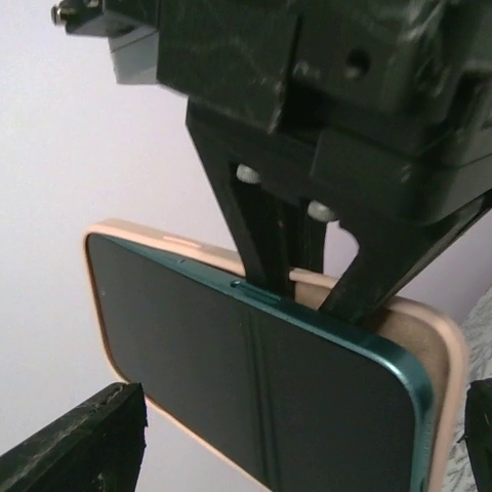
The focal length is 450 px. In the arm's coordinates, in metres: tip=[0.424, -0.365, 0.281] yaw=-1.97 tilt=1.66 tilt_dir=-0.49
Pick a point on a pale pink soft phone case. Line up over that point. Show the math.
Pale pink soft phone case: pixel (409, 323)
Spot straight below the gripper: (372, 463)
Offset right in the picture ~ 0.026 m
Offset up in the picture ~ 0.012 m
Picture right, in the arm's axes = (cos(yaw), sin(yaw)) = (cos(-1.97), sin(-1.97)) = (-0.389, -0.921)
Picture up, in the arm's axes = (-sin(yaw), cos(yaw)) = (0.921, -0.389)
Move = offset right * picture right + offset up * picture up = 0.026 * (-0.389, -0.921) + 0.012 * (0.921, -0.389) = (0.001, -0.029) m
Target = tip + move = (0.424, -0.365) + (0.001, -0.029) = (0.425, -0.394) m
Distance to move = sqrt(0.001**2 + (-0.029)**2) = 0.029 m
Lined up already (within 0.02 m)? 0.029 >= 0.02, so no
